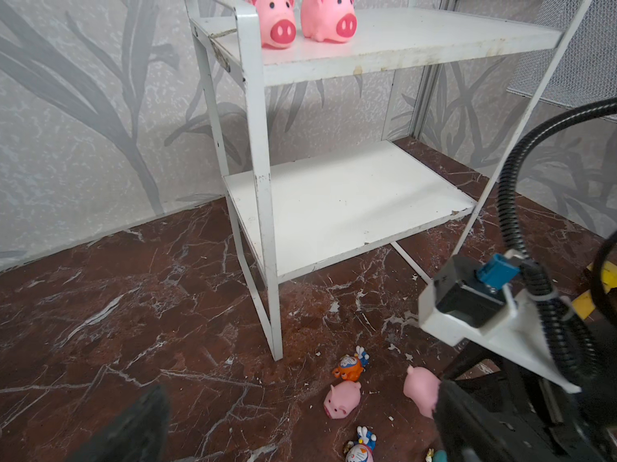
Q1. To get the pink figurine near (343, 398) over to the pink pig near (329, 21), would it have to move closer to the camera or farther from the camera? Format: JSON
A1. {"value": "closer"}

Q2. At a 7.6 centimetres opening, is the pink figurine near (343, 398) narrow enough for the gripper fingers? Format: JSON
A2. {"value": true}

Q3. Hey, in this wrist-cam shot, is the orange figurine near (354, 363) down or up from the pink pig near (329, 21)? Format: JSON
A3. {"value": "down"}

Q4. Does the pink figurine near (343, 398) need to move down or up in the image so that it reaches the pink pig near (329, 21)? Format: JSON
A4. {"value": "up"}

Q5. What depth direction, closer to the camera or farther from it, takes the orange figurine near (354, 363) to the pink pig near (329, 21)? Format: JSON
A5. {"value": "closer"}

